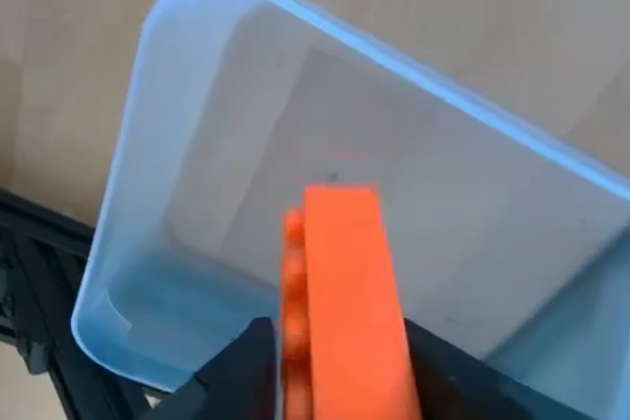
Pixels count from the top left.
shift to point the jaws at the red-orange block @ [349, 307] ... Right by 3 millimeters; up by 17 millimeters.
